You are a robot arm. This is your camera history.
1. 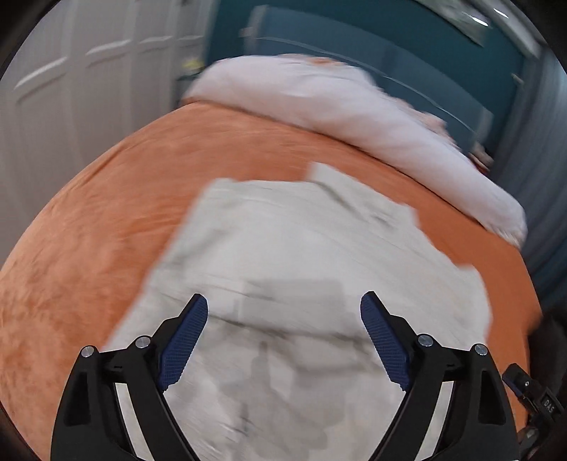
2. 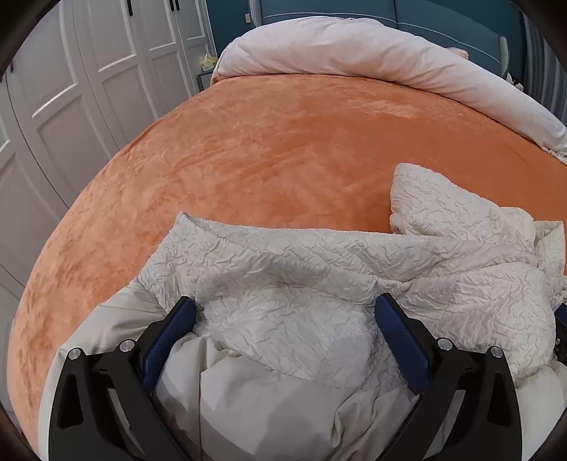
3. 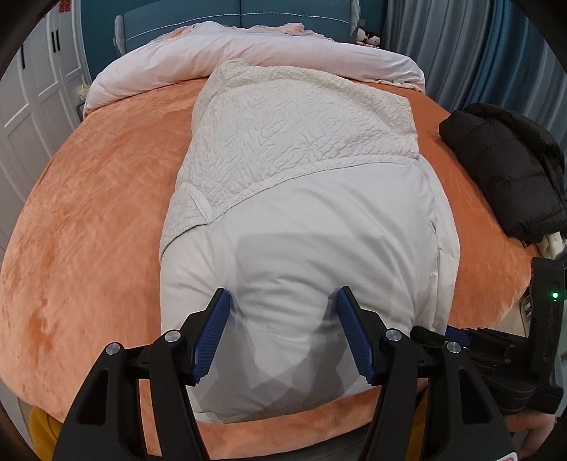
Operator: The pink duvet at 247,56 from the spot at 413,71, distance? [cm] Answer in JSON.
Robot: {"estimate_cm": 87.6}
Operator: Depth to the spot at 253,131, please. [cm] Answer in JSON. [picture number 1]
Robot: {"estimate_cm": 55.6}
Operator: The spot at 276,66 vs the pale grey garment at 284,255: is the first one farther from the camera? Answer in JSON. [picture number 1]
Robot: {"estimate": true}
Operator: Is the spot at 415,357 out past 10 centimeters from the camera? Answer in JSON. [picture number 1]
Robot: {"estimate": false}
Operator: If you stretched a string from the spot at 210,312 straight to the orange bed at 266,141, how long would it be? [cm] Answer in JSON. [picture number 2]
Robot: {"estimate_cm": 22.1}
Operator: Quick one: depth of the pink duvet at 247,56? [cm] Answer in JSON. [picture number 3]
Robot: {"estimate_cm": 60.8}
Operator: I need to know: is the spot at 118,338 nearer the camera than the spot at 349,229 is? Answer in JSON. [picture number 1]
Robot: {"estimate": true}
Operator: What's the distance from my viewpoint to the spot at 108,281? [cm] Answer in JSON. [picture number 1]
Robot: {"estimate_cm": 19.9}
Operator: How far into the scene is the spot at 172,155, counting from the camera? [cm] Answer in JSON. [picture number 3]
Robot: {"estimate_cm": 35.0}
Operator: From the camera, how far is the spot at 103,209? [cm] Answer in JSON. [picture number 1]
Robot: {"estimate_cm": 26.1}
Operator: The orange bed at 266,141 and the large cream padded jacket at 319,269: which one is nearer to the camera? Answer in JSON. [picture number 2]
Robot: {"estimate": "large cream padded jacket"}
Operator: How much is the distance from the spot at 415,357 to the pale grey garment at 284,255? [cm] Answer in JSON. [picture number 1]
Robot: {"estimate_cm": 20.4}
